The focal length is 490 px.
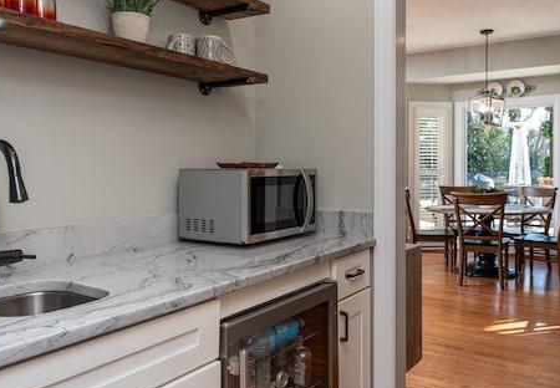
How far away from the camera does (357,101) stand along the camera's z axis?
7.19ft

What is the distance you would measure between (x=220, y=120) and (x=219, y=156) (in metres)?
0.17

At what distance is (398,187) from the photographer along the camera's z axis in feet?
6.98

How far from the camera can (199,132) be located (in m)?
2.27

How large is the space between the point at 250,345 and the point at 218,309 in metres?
0.27

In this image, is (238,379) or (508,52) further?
(508,52)

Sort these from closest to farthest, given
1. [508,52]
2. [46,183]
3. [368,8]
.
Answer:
1. [46,183]
2. [368,8]
3. [508,52]

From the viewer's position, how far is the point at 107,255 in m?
1.81

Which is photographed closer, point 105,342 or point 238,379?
point 105,342

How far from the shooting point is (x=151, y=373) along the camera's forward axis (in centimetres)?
116

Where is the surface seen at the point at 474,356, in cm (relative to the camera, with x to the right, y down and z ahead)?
(123, 103, 309)

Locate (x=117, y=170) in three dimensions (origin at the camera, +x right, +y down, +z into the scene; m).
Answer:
(-0.61, -0.09, 1.90)

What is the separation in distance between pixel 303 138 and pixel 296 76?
310 millimetres

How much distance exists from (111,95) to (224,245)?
722 millimetres

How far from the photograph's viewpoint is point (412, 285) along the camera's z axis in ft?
8.00

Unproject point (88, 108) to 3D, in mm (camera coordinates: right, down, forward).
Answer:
(-685, -308, 1792)

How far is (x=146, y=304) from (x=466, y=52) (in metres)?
6.01

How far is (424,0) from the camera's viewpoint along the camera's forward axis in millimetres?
4321

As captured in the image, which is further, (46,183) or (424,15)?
(424,15)

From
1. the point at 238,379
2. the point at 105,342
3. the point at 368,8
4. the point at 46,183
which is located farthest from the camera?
the point at 368,8

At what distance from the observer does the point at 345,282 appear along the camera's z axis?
195cm

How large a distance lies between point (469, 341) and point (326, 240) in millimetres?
1861

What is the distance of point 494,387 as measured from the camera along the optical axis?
2.68 metres
